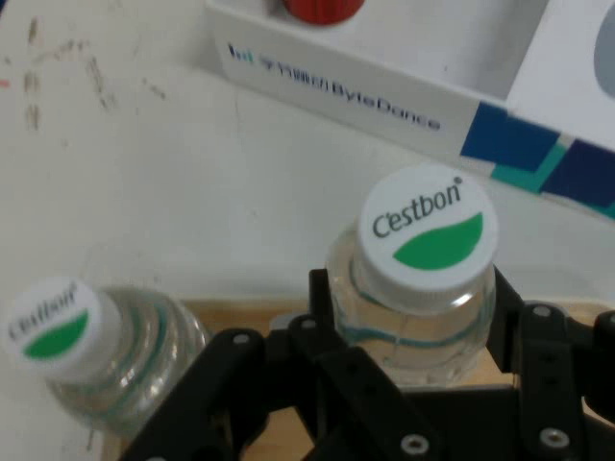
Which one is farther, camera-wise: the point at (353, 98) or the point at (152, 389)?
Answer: The point at (353, 98)
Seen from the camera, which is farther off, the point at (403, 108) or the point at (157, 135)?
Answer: The point at (157, 135)
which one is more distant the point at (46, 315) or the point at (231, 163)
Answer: The point at (231, 163)
